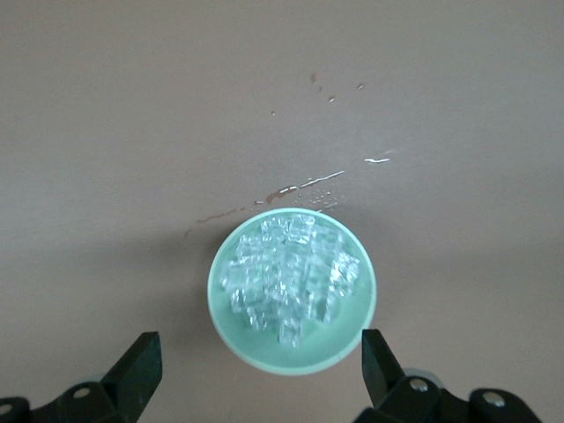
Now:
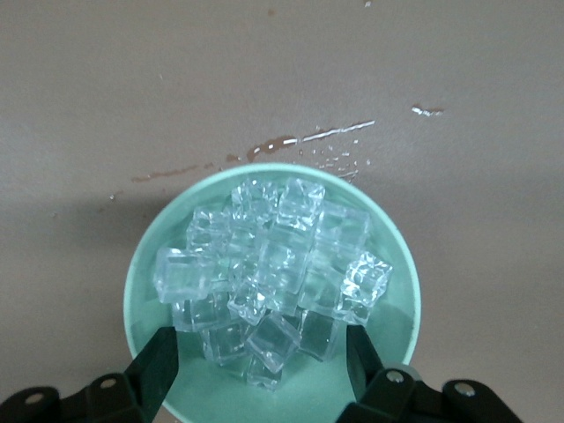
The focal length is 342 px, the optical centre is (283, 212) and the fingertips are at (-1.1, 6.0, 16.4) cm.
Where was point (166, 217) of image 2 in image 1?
[226, 244]
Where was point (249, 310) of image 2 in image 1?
[277, 295]
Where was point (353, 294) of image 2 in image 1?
[339, 279]
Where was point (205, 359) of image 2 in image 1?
[253, 327]
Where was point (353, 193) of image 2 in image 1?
[331, 221]
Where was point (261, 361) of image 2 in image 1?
[287, 326]
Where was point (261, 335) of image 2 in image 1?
[286, 309]
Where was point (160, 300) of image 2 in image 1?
[226, 291]
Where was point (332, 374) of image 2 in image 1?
[331, 330]
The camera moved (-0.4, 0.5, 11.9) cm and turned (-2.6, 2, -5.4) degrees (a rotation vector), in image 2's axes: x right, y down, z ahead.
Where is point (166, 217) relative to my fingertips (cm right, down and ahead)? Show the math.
In image 1: (226, 244)
Lens distortion: small
Corrected for the turn = (226, 244) rotated by (2.6, -2, 5.4) degrees = (212, 222)
Parallax in x = 212 − 166 = 46 px
Pixels from centre = 212 − 283 = -71 px
Depth = (focal length × move right − pixels from centre × move ahead) ÷ parallax = (342 × (-0.4) − (-71) × 11.9) ÷ 46 = (-136.8 − (-844.9)) ÷ 46 = 708.1 ÷ 46 = 15.4 cm
Right of the camera = (x − centre x) × depth ÷ focal length = (166 − 283) × 15.4 ÷ 342 = -5.3 cm
Down from the camera = (y − centre y) × depth ÷ focal length = (217 − 212) × 15.4 ÷ 342 = 0.2 cm
Offset = (right, down, depth) − fingertips = (-5.3, 0.2, 15.4) − (-1.1, 6.0, 16.4) = (-4.2, -5.8, -1.0) cm
Between the fingers? no
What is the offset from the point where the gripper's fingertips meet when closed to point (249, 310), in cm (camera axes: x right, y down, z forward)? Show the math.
In image 1: (277, 295)
Lens distortion: small
Corrected for the turn = (277, 295) rotated by (2.6, -2, 5.4) degrees = (258, 277)
Parallax in y = 277 − 310 = -33 px
Pixels from centre = 277 − 212 = 65 px
Depth = (focal length × move down − pixels from centre × move ahead) ÷ parallax = (342 × 0.5 − 65 × 11.9) ÷ (-33) = (171 − 773.5) ÷ (-33) = -602.5 ÷ (-33) = 18.3 cm
Right of the camera = (x − centre x) × depth ÷ focal length = (249 − 283) × 18.3 ÷ 342 = -1.8 cm
Down from the camera = (y − centre y) × depth ÷ focal length = (310 − 212) × 18.3 ÷ 342 = 5.2 cm
Offset = (right, down, depth) − fingertips = (-1.8, 5.2, 18.3) − (-1.1, 6.0, 16.4) = (-0.7, -0.8, 1.9) cm
Between the fingers? no
